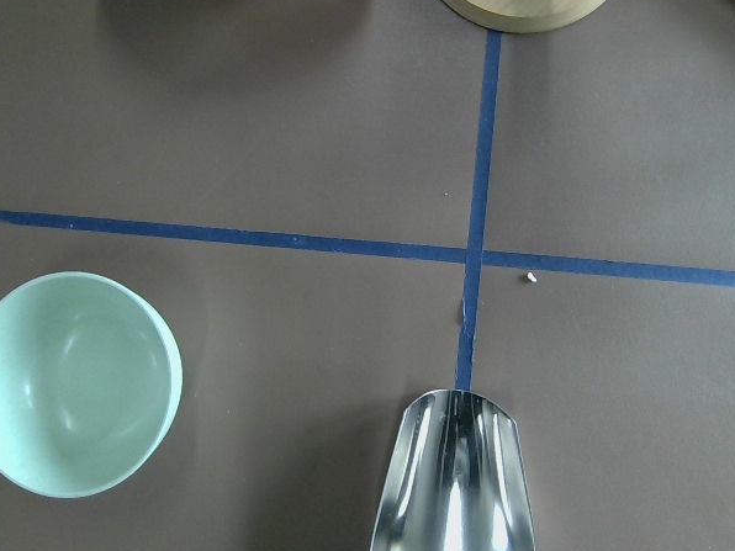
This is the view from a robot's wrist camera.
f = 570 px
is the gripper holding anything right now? i can't see any gripper fingers for sure, so i can't tell if it's holding anything.
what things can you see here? there's a pale green bowl, a shiny metal scoop-like object, part of a round wooden-looking thing, blue lines and a tiny white bit on a grey-brown surface.
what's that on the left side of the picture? it's a pale green bowl, seen from above.
For the spot at pixel x=189, y=111 and the metal scoop located at x=456, y=502, how much farther from the camera is the first? Reply in plain English. The extra depth of the spot at pixel x=189, y=111 over the metal scoop located at x=456, y=502 is 6 cm.
